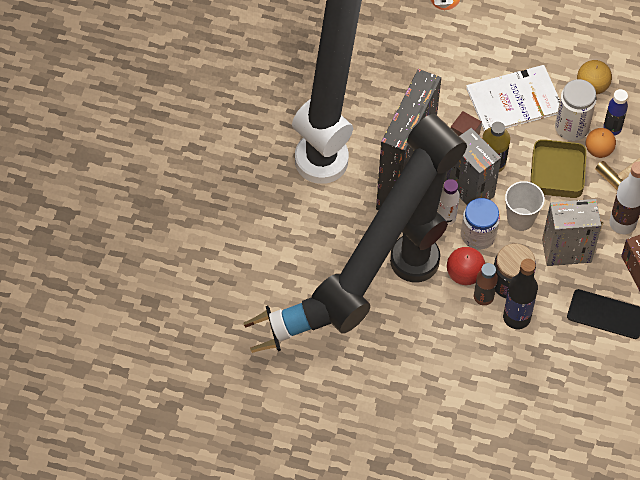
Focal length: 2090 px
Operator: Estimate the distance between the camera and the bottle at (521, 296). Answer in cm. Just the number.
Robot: 431
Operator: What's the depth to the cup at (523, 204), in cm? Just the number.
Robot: 457
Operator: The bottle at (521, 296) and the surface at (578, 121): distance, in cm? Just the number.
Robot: 49
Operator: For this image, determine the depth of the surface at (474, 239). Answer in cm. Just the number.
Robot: 449
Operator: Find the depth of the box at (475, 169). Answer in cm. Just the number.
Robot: 444
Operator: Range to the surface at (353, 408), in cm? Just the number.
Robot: 434
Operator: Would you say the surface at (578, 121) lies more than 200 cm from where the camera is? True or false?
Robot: True
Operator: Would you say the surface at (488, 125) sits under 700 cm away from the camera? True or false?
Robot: True
